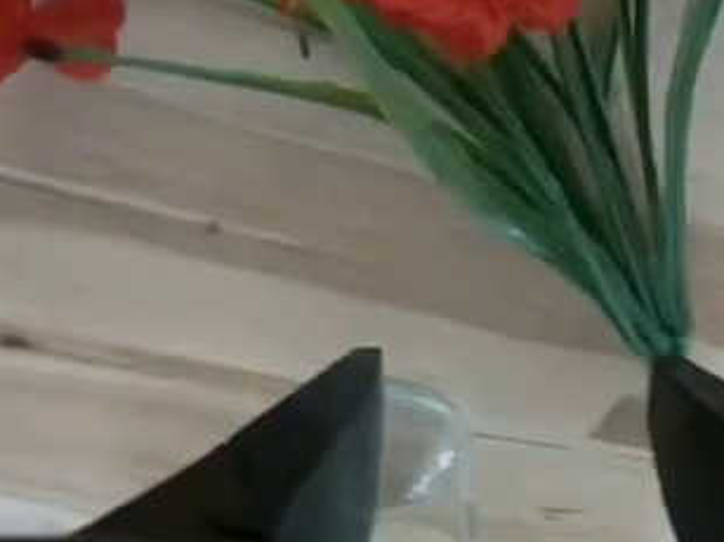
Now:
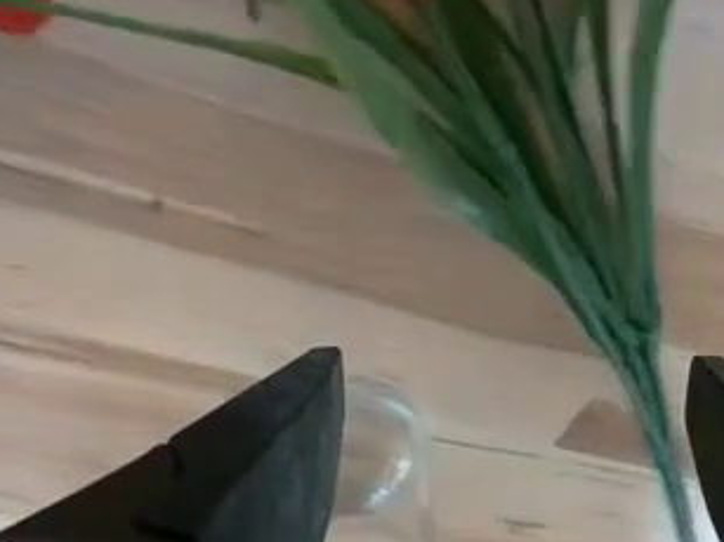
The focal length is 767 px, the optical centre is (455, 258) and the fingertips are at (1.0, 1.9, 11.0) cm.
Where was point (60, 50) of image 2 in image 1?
[123, 90]
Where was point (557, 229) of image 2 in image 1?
[594, 248]
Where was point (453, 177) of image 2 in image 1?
[494, 199]
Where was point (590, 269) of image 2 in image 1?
[625, 282]
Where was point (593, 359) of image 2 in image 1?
[626, 359]
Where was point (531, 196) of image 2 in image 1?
[571, 220]
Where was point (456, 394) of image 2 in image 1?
[494, 392]
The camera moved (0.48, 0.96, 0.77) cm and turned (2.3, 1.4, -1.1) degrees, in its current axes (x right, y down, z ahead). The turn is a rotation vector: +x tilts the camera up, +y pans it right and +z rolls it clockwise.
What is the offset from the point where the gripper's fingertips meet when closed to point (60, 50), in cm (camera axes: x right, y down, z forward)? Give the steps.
In image 1: (123, 90)
Lens distortion: small
Without the rotation = (123, 90) rotated by (-2.3, -1.4, 1.1) degrees = (106, 114)
Disparity in y = 114 - 50 = 64 px
Pixels from centre = 114 - 258 = -144 px
Depth = (focal length * move down - pixels from centre * move ahead) / disparity = (767 * 0.96 - (-144) * 0.77) / 64 = (736.32 - (-110.88)) / 64 = 847.2 / 64 = 13.2 cm
Right of the camera = (x - centre x) * depth / focal length = (60 - 455) * 13.2 / 767 = -6.8 cm
Down from the camera = (y - centre y) * depth / focal length = (50 - 258) * 13.2 / 767 = -3.6 cm
Offset = (right, down, depth) - fingertips = (-6.8, -3.6, 13.2) - (1.0, 1.9, 11.0) = (-7.8, -5.5, 2.2) cm
Between the fingers? no
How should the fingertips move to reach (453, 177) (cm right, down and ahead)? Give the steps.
In image 1: (494, 199)
Lens distortion: small
Without the rotation = (494, 199) rotated by (-2.3, -1.4, 1.1) degrees = (476, 231)
Disparity in y = 231 - 177 = 54 px
Pixels from centre = 231 - 258 = -27 px
Depth = (focal length * move down - pixels from centre * move ahead) / disparity = (767 * 0.96 - (-27) * 0.77) / 54 = (736.32 - (-20.79)) / 54 = 757.11 / 54 = 14.0 cm
Right of the camera = (x - centre x) * depth / focal length = (453 - 455) * 14.0 / 767 = 0.0 cm
Down from the camera = (y - centre y) * depth / focal length = (177 - 258) * 14.0 / 767 = -1.5 cm
Offset = (right, down, depth) - fingertips = (0.0, -1.5, 14.0) - (1.0, 1.9, 11.0) = (-1.0, -3.4, 3.0) cm
Between the fingers? no
